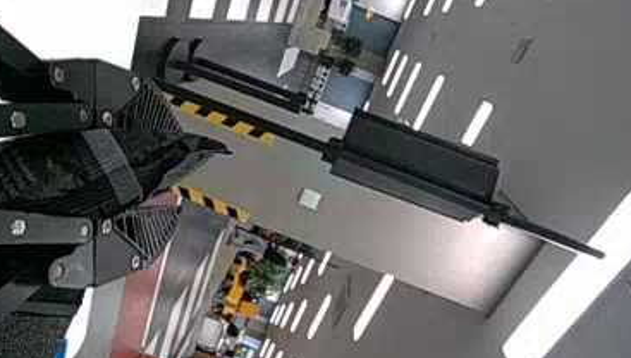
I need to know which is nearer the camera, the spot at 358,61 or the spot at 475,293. The spot at 475,293.
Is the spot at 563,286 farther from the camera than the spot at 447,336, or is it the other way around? The spot at 447,336.
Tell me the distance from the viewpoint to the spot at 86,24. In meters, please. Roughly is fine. 0.4 m.
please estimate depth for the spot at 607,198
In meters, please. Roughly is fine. 2.1 m.
